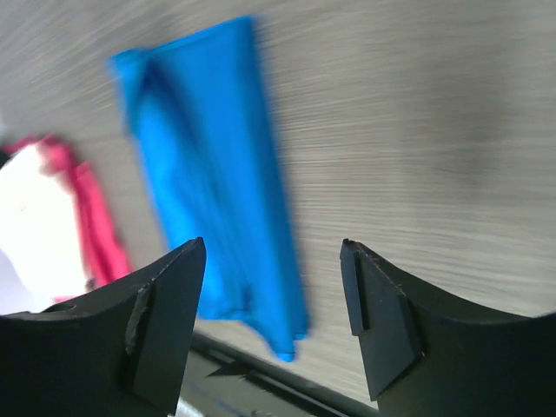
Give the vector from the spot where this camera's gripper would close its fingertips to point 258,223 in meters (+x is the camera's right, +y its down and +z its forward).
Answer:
(-0.013, -0.007, 0.103)

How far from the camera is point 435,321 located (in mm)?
65

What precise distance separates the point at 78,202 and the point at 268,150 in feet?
1.091

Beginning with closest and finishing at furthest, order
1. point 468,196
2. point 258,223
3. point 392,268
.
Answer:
point 392,268
point 468,196
point 258,223

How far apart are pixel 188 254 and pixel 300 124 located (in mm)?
128

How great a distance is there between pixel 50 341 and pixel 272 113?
0.656 ft

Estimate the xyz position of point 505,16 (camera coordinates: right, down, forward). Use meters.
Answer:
(0.095, -0.081, 0.141)

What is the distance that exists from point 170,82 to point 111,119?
131mm

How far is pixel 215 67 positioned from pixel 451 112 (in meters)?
0.153

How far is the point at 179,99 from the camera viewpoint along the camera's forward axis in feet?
0.886

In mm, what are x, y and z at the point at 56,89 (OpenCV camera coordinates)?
(-277, -147, 419)

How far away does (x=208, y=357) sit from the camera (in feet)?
1.326

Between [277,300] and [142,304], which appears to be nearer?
[142,304]

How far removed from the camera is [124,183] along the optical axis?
389 mm

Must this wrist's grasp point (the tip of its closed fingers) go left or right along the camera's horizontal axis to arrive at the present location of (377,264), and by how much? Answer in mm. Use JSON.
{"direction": "right", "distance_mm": 35}

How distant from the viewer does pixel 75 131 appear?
42.4 centimetres

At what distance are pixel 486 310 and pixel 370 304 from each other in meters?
0.040

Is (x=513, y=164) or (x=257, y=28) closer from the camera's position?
(x=513, y=164)

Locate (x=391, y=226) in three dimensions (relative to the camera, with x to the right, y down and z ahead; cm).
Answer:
(6.7, 1.1, 20.4)

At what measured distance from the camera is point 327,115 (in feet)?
0.677

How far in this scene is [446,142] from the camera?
0.171 meters

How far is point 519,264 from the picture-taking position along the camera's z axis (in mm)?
168

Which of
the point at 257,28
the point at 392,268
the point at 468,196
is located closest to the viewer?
the point at 392,268

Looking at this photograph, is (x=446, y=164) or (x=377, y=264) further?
(x=446, y=164)

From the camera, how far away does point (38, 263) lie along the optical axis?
0.545m

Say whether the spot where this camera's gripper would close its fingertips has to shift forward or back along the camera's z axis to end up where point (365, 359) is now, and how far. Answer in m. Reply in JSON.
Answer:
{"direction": "back", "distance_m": 0.031}

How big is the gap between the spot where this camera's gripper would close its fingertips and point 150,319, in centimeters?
6.9
